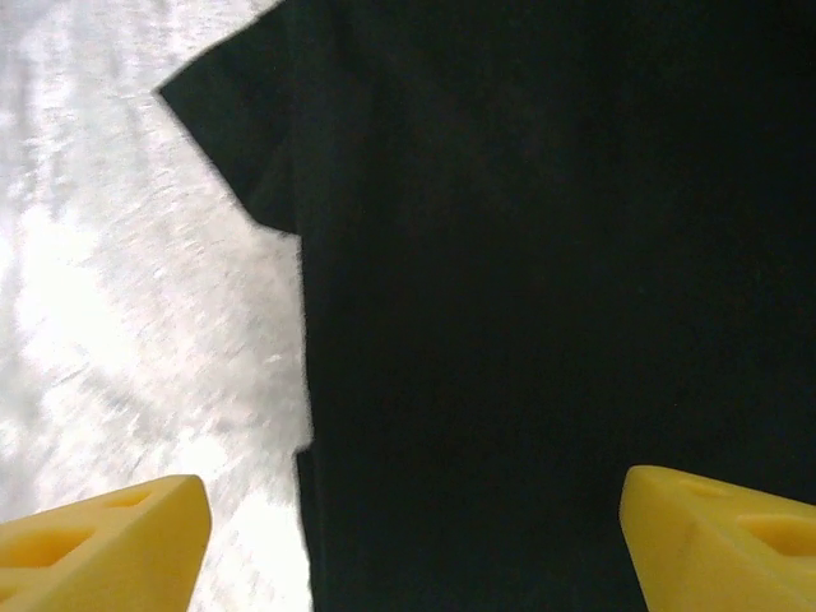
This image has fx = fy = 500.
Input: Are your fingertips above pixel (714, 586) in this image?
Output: Yes.
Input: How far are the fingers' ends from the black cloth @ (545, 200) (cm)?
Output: The gap is 8.4 centimeters.
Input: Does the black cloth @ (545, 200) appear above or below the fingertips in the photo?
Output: The black cloth @ (545, 200) appears above the fingertips in the photo.
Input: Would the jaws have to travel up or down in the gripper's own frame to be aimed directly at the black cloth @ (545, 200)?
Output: Shift up.
